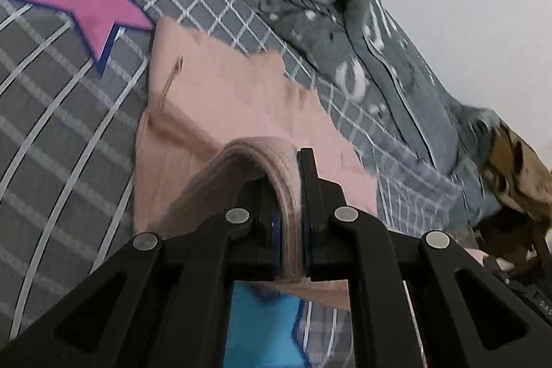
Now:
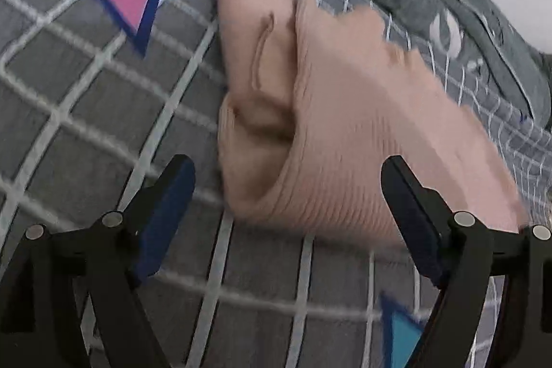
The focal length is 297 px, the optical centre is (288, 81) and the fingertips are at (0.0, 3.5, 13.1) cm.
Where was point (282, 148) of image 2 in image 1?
[182, 153]
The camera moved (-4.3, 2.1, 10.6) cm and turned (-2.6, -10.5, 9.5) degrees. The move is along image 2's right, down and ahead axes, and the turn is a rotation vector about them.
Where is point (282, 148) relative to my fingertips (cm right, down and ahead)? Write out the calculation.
In image 1: (182, 153)
Lens distortion: too large to triangulate
Depth by eye ≈ 14.3 cm
Right of the camera = (x − centre x) × depth ÷ focal length = (282 − 288) × 14.3 ÷ 297 = -0.3 cm
Down from the camera = (y − centre y) × depth ÷ focal length = (148 − 81) × 14.3 ÷ 297 = 3.2 cm
Offset = (right, down, depth) − fingertips = (-0.3, 3.2, 14.3) − (0.0, 3.5, 13.1) = (-0.3, -0.3, 1.2) cm
Between the fingers? maybe
